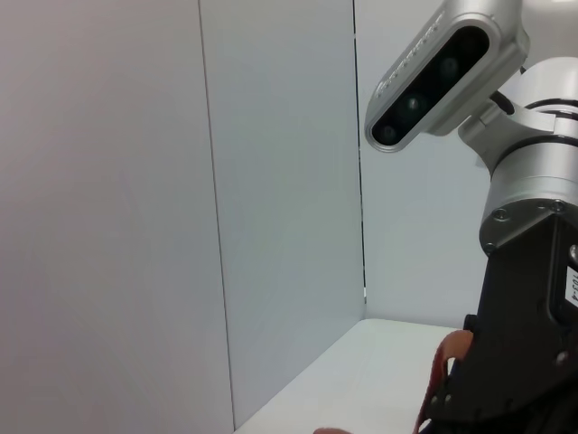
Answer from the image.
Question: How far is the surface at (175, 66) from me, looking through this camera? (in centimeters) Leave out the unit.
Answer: 52.1

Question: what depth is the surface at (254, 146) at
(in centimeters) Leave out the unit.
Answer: 64.1

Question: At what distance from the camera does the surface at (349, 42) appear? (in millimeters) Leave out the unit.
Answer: 864

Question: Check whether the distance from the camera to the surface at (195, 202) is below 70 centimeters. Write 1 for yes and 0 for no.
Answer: 1

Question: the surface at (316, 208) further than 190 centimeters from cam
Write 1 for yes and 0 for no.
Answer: 0

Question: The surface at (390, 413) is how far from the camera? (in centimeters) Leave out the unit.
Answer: 63.8

